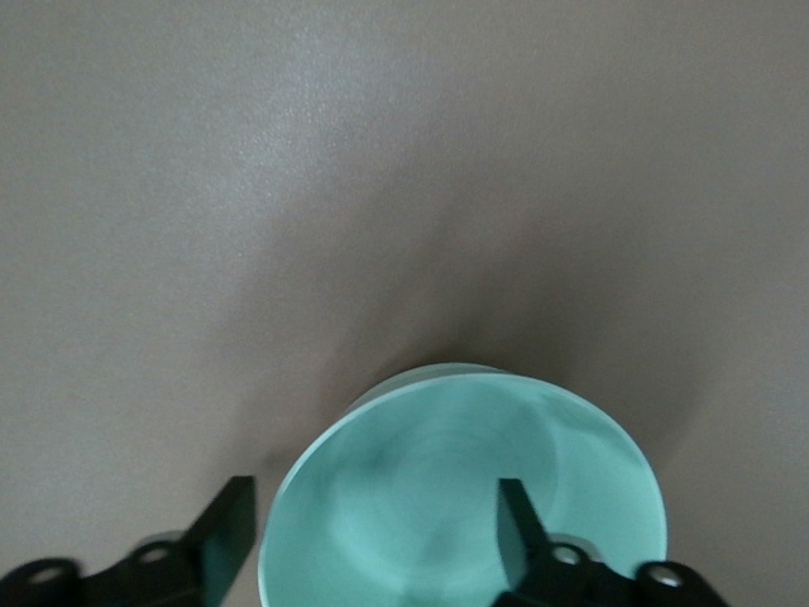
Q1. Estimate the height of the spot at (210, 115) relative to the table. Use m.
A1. 0.000

